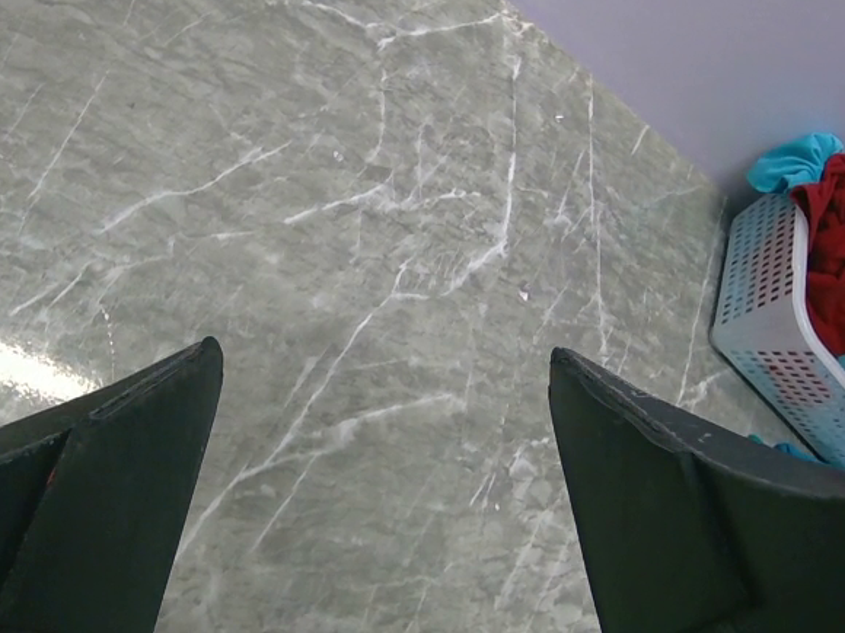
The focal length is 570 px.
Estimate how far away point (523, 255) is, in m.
0.457
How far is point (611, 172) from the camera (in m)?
0.560
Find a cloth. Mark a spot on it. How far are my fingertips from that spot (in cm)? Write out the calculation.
Where the fingertips would meet: pixel (383, 358), depth ≈ 14.9 cm
Cloth: pixel (794, 163), depth ≈ 56.3 cm
Forward = object depth − fingertip depth = 56.3 − 14.9 = 41.4 cm
Right of the fingertips ≈ 39.4 cm
Down from the fingertips ≈ -14.4 cm
Total distance = √(forward² + right² + down²) = √(41.4² + 39.4² + (-14.4)²) = 58.9 cm
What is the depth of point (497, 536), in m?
0.369
